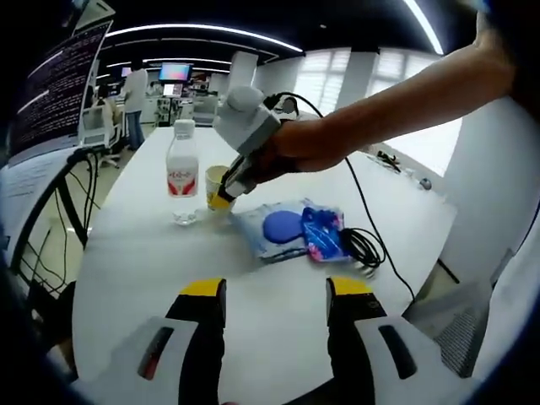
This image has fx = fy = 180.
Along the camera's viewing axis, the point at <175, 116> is 2.83 meters out.
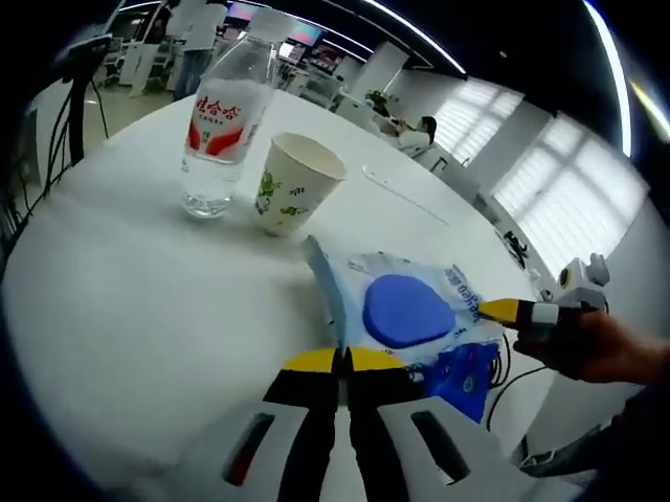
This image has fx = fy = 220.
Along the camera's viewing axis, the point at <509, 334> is 0.37 meters out.
